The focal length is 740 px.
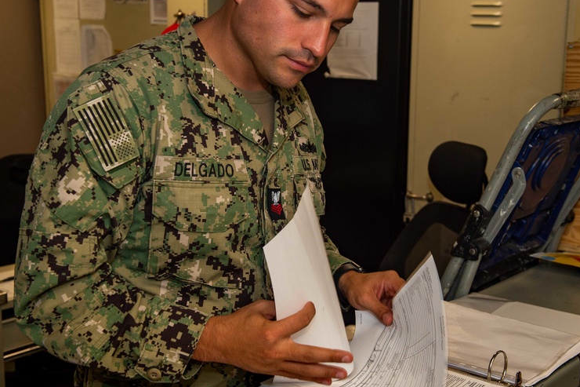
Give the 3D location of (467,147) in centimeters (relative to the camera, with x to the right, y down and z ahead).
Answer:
(46, -12, 191)

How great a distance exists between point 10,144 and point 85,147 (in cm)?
371

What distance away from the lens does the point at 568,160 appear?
5.65ft

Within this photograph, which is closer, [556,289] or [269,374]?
[269,374]

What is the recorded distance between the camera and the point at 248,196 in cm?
125

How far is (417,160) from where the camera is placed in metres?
2.79

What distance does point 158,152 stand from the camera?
1.15 meters

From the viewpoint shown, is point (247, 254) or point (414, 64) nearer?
point (247, 254)

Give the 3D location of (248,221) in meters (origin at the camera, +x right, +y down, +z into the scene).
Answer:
(-0.07, 0.05, 1.25)

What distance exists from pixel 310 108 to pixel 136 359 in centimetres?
61

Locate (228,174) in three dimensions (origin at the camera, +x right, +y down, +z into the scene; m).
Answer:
(-0.10, -0.03, 1.22)

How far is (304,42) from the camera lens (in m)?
1.14

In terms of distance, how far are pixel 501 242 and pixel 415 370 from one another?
683mm

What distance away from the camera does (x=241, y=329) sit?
1.07 m

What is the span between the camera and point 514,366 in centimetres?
119

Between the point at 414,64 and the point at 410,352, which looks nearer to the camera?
the point at 410,352

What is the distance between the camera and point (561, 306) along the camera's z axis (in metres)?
1.54

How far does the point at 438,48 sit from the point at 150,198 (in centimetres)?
176

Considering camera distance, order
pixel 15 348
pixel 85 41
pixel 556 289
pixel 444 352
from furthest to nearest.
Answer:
1. pixel 85 41
2. pixel 15 348
3. pixel 556 289
4. pixel 444 352

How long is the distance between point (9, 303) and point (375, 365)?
4.90ft

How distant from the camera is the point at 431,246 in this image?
2.20m

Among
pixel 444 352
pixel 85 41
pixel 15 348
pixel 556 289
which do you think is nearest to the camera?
pixel 444 352

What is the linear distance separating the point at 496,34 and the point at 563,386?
5.12ft
